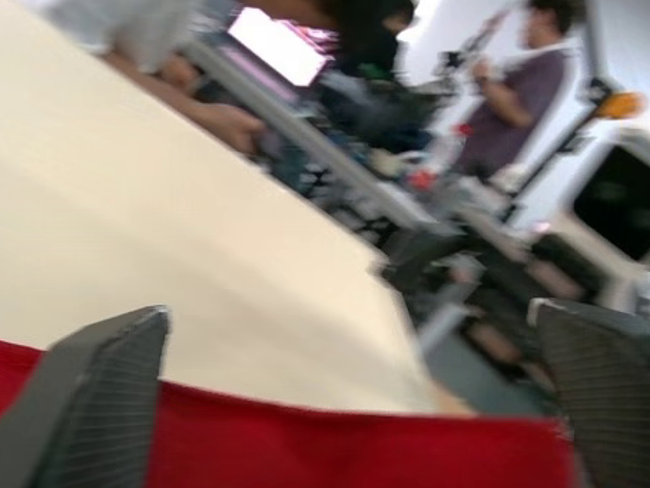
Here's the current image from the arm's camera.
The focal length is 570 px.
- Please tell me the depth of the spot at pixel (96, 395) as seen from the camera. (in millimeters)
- Looks like 68 millimeters.
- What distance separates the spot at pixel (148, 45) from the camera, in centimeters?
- About 81.0 centimeters from the camera.
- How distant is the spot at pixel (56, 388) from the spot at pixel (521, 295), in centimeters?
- Best guess: 20.2 centimeters.
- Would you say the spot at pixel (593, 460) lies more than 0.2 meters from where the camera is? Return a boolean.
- False
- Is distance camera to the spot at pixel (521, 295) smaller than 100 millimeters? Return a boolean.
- False
